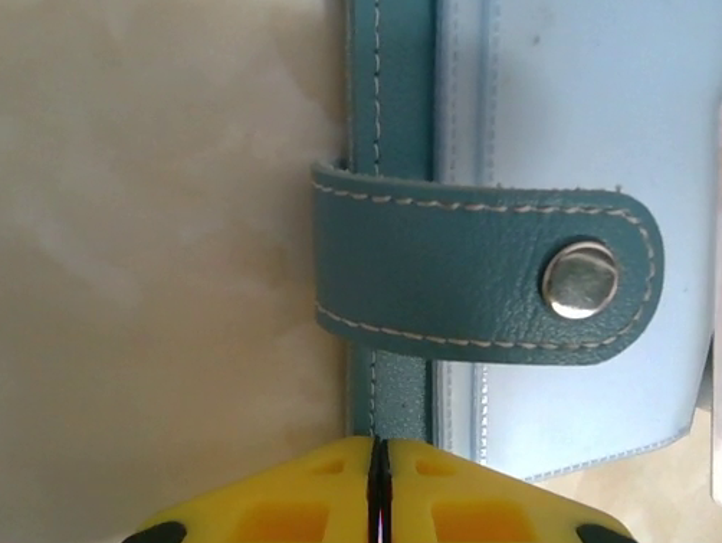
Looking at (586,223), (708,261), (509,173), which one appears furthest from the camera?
(708,261)

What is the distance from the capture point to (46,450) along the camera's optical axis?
0.082 metres

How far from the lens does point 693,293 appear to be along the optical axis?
106 millimetres

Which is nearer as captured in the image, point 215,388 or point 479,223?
point 479,223

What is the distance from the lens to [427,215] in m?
0.066

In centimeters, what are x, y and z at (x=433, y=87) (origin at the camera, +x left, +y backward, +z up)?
(-1.0, -8.0, 2.6)

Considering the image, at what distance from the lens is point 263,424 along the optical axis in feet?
0.307

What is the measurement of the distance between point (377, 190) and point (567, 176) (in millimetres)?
38

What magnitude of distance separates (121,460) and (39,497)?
1.2 cm

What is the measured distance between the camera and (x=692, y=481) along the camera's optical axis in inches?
5.79

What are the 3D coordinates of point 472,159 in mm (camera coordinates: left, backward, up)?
(-16, -82, 16)

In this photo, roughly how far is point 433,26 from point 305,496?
6.5 centimetres

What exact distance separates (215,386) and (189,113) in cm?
4.1

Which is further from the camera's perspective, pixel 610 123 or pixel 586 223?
pixel 610 123

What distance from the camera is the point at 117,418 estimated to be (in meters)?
0.084

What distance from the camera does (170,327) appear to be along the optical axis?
8.3 cm

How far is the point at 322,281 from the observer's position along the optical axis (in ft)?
0.254

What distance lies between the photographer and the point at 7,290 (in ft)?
0.241

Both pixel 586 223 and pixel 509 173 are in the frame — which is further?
pixel 509 173

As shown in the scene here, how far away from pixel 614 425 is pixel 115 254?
94mm

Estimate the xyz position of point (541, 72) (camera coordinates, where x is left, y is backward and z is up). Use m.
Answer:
(-0.027, -0.082, 0.029)

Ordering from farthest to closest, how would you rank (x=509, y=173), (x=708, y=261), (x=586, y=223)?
(x=708, y=261)
(x=509, y=173)
(x=586, y=223)
